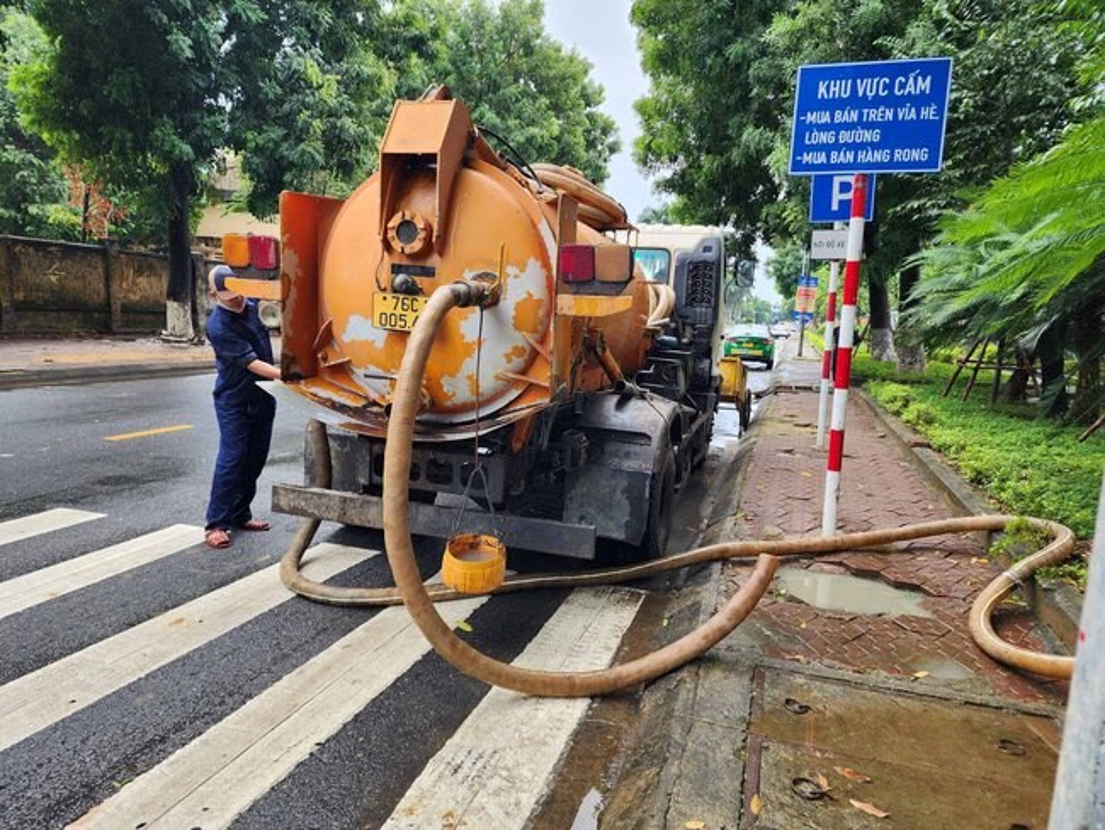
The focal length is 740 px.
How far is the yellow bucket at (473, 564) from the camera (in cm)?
302.3
